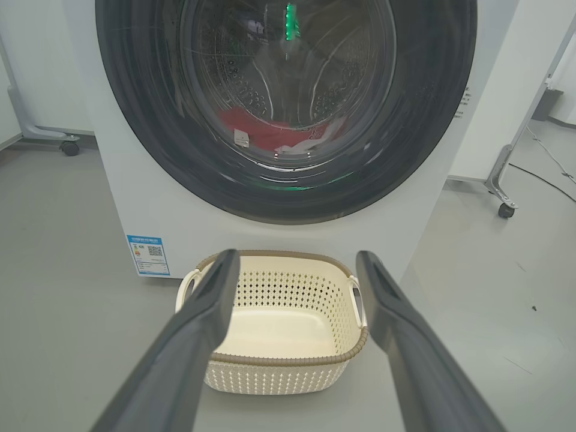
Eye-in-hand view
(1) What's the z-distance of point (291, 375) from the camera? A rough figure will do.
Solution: 381 millimeters.
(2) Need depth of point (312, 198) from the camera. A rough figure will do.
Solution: The depth is 428 millimeters.
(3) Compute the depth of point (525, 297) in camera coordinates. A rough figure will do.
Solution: The depth is 663 millimeters.
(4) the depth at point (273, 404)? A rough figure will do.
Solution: 437 millimeters, roughly.
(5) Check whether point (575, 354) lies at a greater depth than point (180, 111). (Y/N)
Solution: Y
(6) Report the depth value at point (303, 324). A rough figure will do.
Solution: The depth is 541 millimeters.
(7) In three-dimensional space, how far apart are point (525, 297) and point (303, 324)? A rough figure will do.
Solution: Estimated: 552 millimeters.
